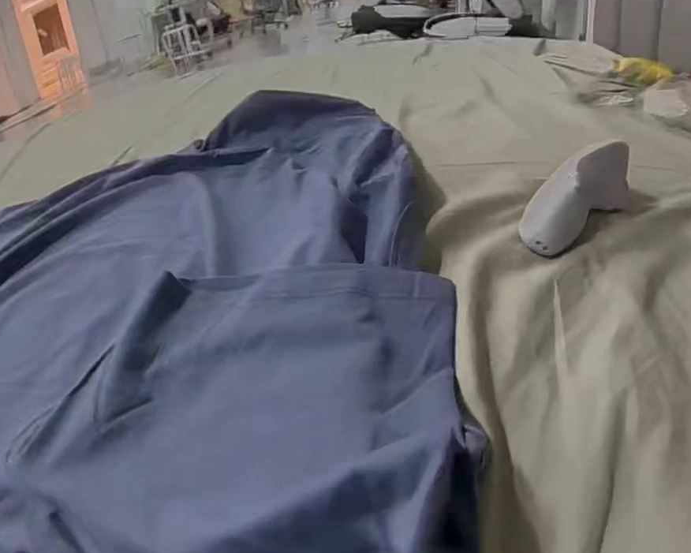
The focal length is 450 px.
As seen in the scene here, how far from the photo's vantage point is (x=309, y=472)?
0.160m

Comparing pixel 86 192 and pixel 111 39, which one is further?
pixel 111 39

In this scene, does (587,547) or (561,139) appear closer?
(587,547)

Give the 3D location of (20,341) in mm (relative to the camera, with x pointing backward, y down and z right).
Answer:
(-275, 35, -240)

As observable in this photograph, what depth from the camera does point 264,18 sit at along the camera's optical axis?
19.713ft

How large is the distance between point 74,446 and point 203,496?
0.086 m

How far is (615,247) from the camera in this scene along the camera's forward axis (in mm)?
263

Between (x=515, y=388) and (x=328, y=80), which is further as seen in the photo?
(x=328, y=80)

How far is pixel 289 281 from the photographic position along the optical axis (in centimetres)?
24.4

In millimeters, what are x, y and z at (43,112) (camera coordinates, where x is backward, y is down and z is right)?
(-4965, -2333, -4011)

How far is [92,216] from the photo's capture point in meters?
0.400

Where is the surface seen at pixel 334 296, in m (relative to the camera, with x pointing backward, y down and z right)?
(-0.233, 0.010, -0.006)

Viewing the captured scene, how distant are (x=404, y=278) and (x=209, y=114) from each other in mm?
514

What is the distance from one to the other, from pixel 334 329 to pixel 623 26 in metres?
0.970

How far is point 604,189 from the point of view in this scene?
11.55 inches

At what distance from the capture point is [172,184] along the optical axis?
16.47 inches

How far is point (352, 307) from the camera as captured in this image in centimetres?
22.6

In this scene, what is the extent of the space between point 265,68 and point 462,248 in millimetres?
776

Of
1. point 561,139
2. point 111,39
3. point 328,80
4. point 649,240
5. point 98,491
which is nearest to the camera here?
point 98,491

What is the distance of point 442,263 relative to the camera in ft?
0.876

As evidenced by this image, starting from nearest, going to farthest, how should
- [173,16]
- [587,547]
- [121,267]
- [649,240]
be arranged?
[587,547], [649,240], [121,267], [173,16]

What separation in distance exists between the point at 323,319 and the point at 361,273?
1.42 inches

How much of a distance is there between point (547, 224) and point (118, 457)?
0.911 feet
